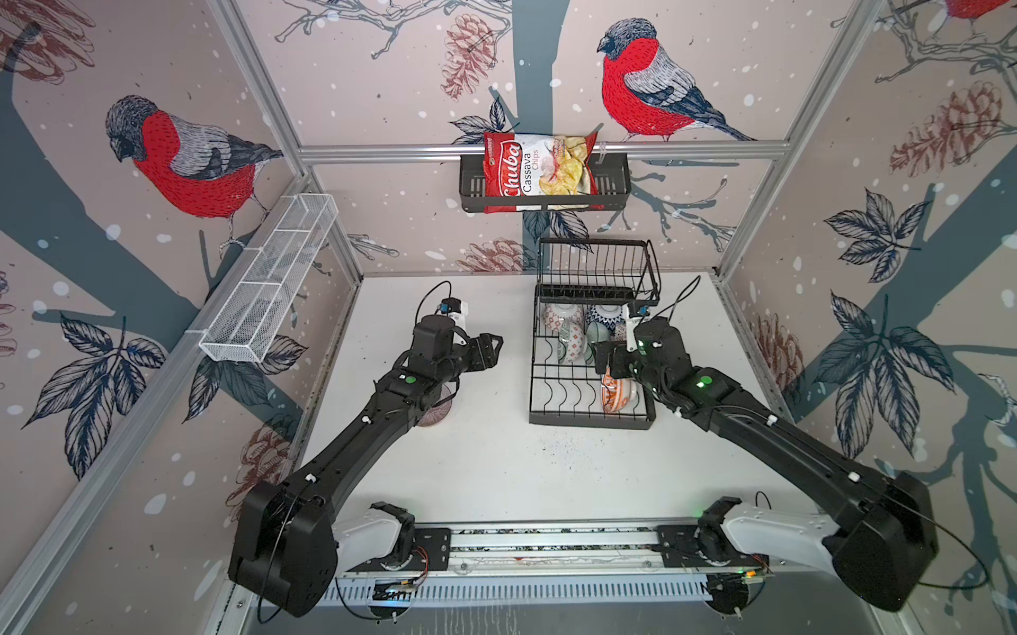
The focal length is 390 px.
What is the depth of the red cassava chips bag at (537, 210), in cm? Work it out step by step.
Opposite edges: (485, 212), (589, 209)
True size ≈ 24.5 cm
Size in pixels = sqrt((589 - 485)^2 + (212 - 209)^2) = 104 px
Distance = focal length * true size / size in pixels = 390 * 24.5 / 104 = 91.9 cm
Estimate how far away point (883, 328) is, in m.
0.713
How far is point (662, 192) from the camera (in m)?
1.067
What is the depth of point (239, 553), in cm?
41.3
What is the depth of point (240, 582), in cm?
41.5
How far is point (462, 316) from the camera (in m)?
0.746
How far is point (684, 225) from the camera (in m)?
1.149
